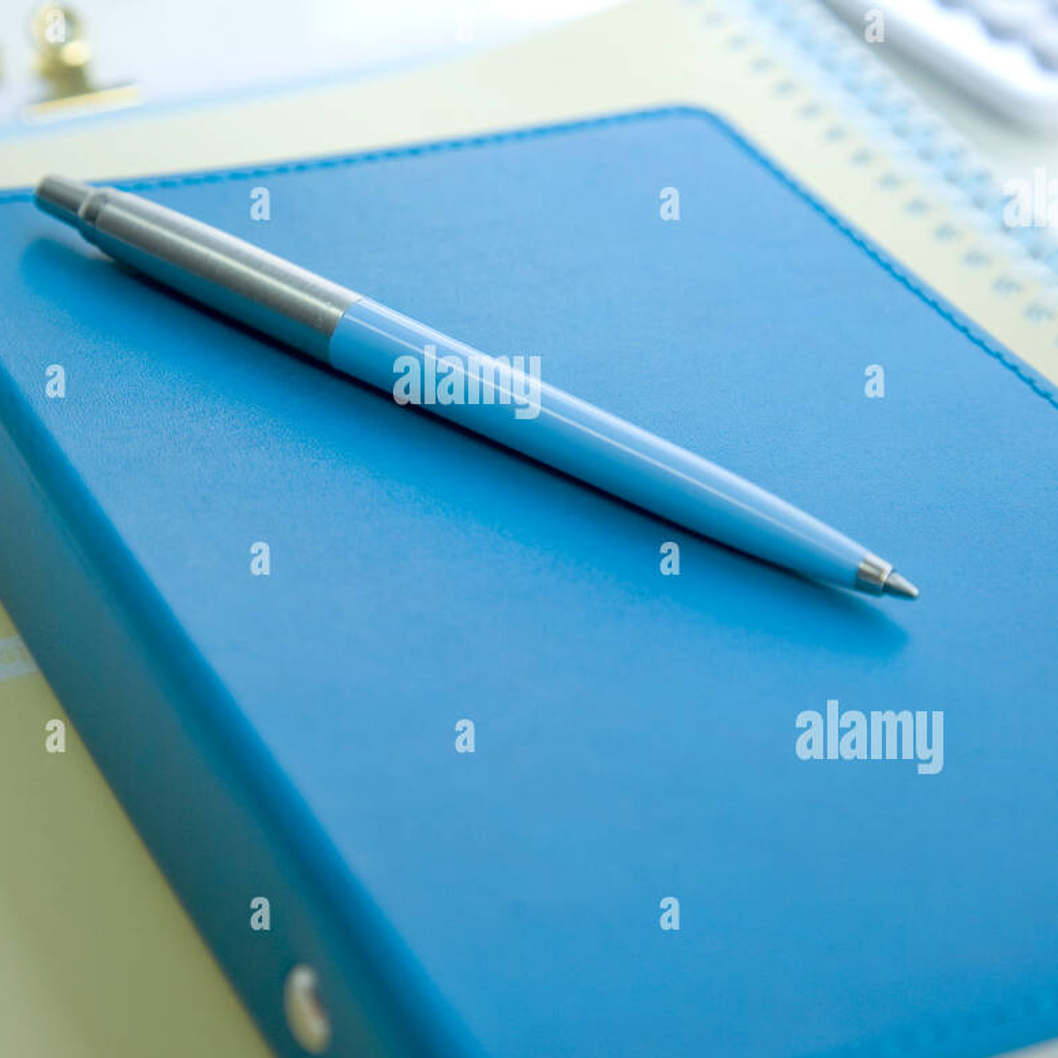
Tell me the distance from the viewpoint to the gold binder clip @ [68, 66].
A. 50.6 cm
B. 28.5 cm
A

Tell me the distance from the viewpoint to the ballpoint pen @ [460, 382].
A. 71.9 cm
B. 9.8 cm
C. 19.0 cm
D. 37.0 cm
D

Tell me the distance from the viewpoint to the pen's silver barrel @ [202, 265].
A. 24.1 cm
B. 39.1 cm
B

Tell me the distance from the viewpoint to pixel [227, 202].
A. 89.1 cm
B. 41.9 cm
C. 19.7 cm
B

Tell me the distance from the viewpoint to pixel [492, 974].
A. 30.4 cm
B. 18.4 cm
A

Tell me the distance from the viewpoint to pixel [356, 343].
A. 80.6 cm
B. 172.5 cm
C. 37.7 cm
C

